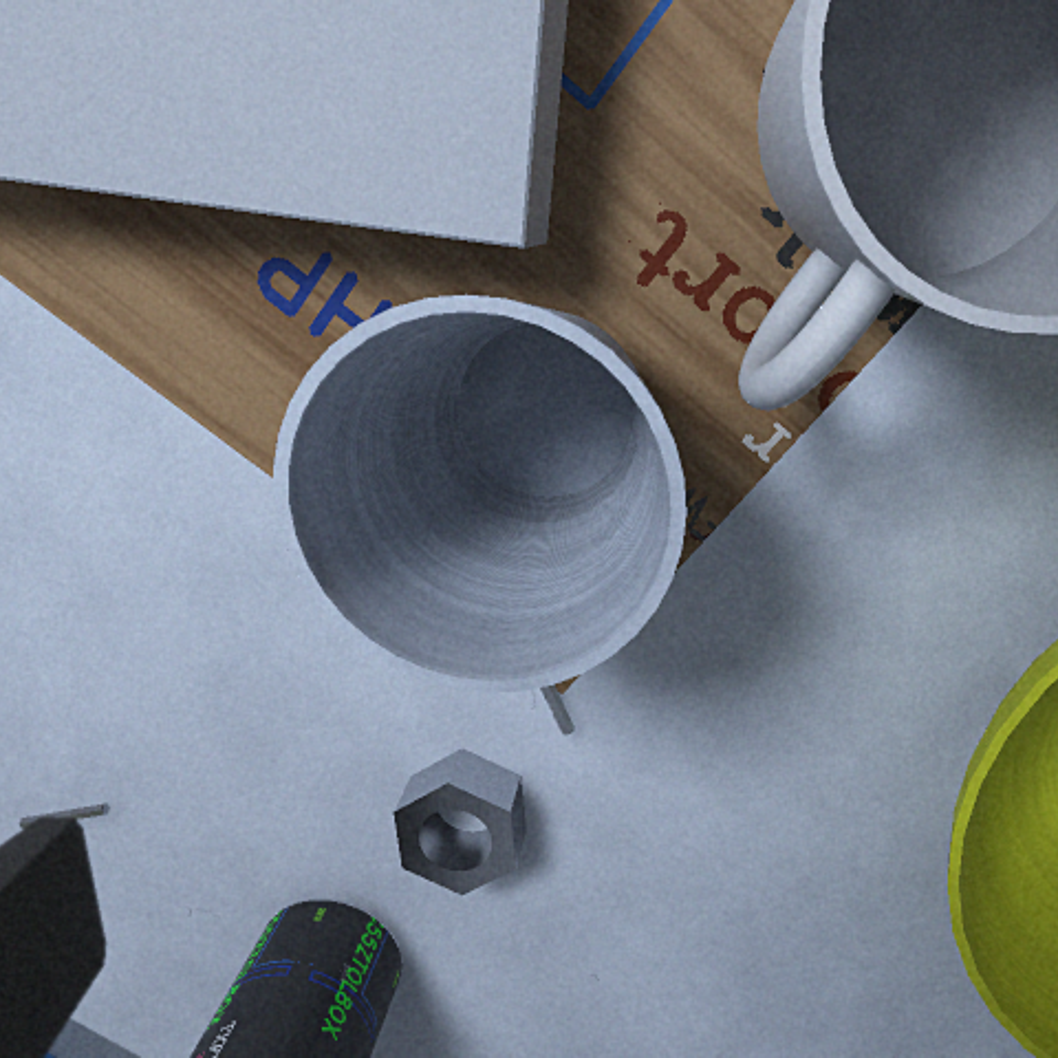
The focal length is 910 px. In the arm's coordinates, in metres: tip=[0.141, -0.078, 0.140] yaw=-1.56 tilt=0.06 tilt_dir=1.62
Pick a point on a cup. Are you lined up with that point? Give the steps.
Cup: at (481, 492)
Going straight down, the gripper lands at: (654, 515)
Error right in the image ≈ -0.051 m
Error up in the image ≈ -0.014 m (measured in the arm's xy plane; from this camera angle, the point appears above the landing spot)
Image right, in the arm's axes = (cos(yaw), sin(yaw)) = (cos(-1.56), sin(-1.56)) = (0.011, -1.000)
Image up, in the arm's axes = (-sin(yaw), cos(yaw)) = (1.000, 0.011)
Move = error right * image right + error up * image up = -0.051 * (0.011, -1.000) + (-0.014) * (1.000, 0.011) = (-0.015, 0.051) m
Target = tip + move = (0.141, -0.078) + (-0.015, 0.051) = (0.126, -0.027) m
Length of the move = sqrt((-0.015)^2 + 0.051^2) = 0.053 m
Lined up (within 0.02 m)? 0.053 >= 0.02, so no
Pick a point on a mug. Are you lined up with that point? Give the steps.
Mug: at (1026, 159)
Going straight down, the gripper lands at: (654, 515)
Error right in the image ≈ 0.092 m
Error up in the image ≈ 0.078 m
Image right, in the arm's axes = (cos(yaw), sin(yaw)) = (cos(-1.56), sin(-1.56)) = (0.011, -1.000)
Image up, in the arm's axes = (-sin(yaw), cos(yaw)) = (1.000, 0.011)
Move = error right * image right + error up * image up = 0.092 * (0.011, -1.000) + 0.078 * (1.000, 0.011) = (0.079, -0.091) m
Target = tip + move = (0.141, -0.078) + (0.079, -0.091) = (0.220, -0.169) m
Length of the move = sqrt(0.079^2 + (-0.091)^2) = 0.121 m
Lined up (within 0.02 m)? 0.121 >= 0.02, so no
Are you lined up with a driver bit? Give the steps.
Driver bit: at (71, 812)
Going straight down, the gripper lands at: (654, 515)
Error right in the image ≈ -0.206 m
Error up in the image ≈ -0.145 m
Image right, in the arm's axes = (cos(yaw), sin(yaw)) = (cos(-1.56), sin(-1.56)) = (0.011, -1.000)
Image up, in the arm's axes = (-sin(yaw), cos(yaw)) = (1.000, 0.011)
Move = error right * image right + error up * image up = -0.206 * (0.011, -1.000) + (-0.145) * (1.000, 0.011) = (-0.147, 0.204) m
Target = tip + move = (0.141, -0.078) + (-0.147, 0.204) = (-0.006, 0.126) m
Length of the move = sqrt((-0.147)^2 + 0.204^2) = 0.251 m
Lined up (within 0.02 m)? 0.251 >= 0.02, so no
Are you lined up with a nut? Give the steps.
Nut: at (452, 845)
Going straight down, the gripper lands at: (654, 515)
Error right in the image ≈ -0.067 m
Error up in the image ≈ -0.144 m
Image right, in the arm's axes = (cos(yaw), sin(yaw)) = (cos(-1.56), sin(-1.56)) = (0.011, -1.000)
Image up, in the arm's axes = (-sin(yaw), cos(yaw)) = (1.000, 0.011)
Move = error right * image right + error up * image up = -0.067 * (0.011, -1.000) + (-0.144) * (1.000, 0.011) = (-0.145, 0.065) m
Target = tip + move = (0.141, -0.078) + (-0.145, 0.065) = (-0.004, -0.013) m
Length of the move = sqrt((-0.145)^2 + 0.065^2) = 0.159 m
Lined up (within 0.02 m)? 0.159 >= 0.02, so no
